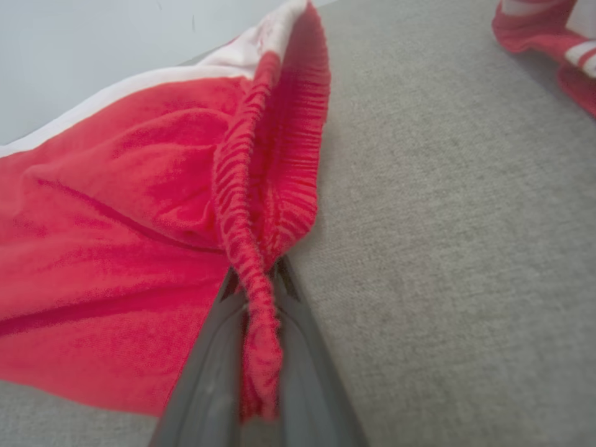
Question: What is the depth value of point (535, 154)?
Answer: 3.9 inches

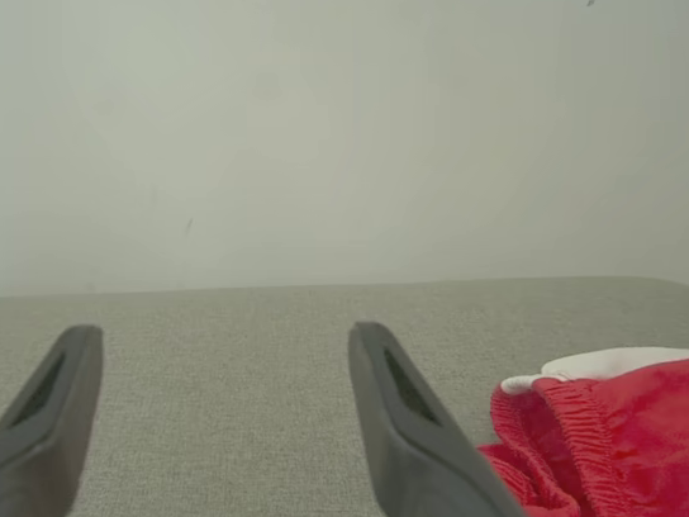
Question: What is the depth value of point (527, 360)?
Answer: 15.2 inches

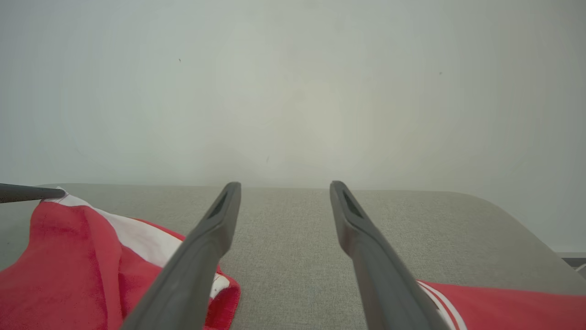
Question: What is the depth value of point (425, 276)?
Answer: 9.1 inches

